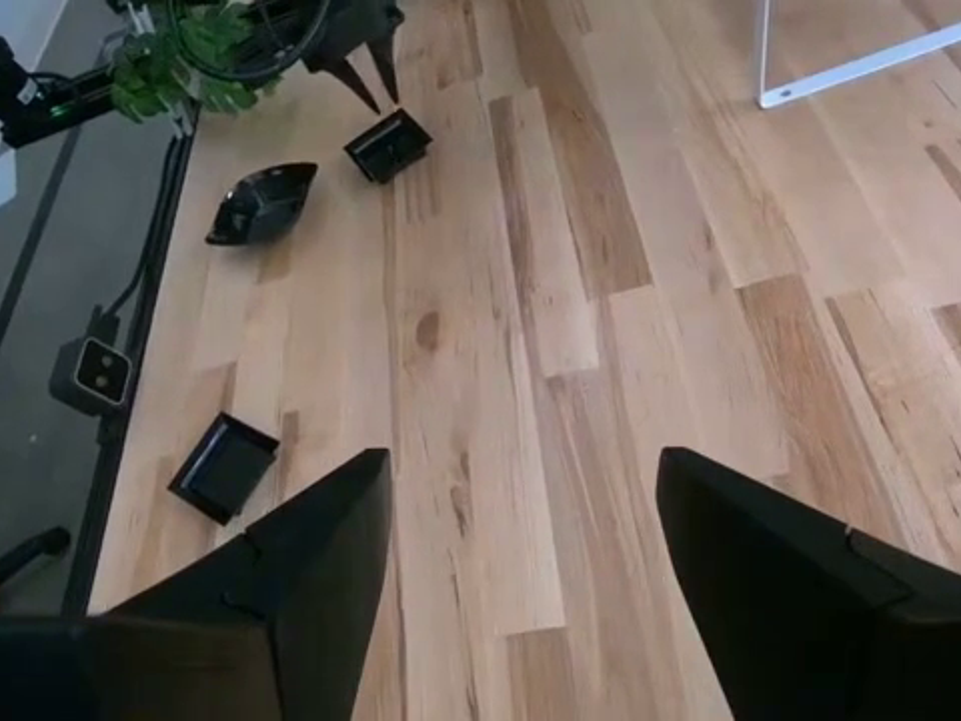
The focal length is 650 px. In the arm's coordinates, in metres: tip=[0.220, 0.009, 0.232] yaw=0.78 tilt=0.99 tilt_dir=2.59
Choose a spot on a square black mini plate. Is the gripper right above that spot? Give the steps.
Square black mini plate: at (231, 459)
Going straight down, the gripper lands at: (676, 673)
Offset right in the image ≈ -0.264 m
Offset up in the image ≈ 0.138 m
Image right, in the arm's axes = (cos(yaw), sin(yaw)) = (cos(0.78), sin(0.78)) = (0.711, 0.703)
Image up, in the arm's axes = (-sin(yaw), cos(yaw)) = (-0.703, 0.711)
Move = offset right × image right + offset up × image up = -0.264 × (0.711, 0.703) + 0.138 × (-0.703, 0.711) = (-0.285, -0.087) m
Goal = tip + move = (0.220, 0.009) + (-0.285, -0.087) = (-0.065, -0.078) m
Distance to move = √((-0.285)² + (-0.087)²) = 0.298 m
Lined up (within 0.02 m)? 0.298 ≥ 0.02, so no
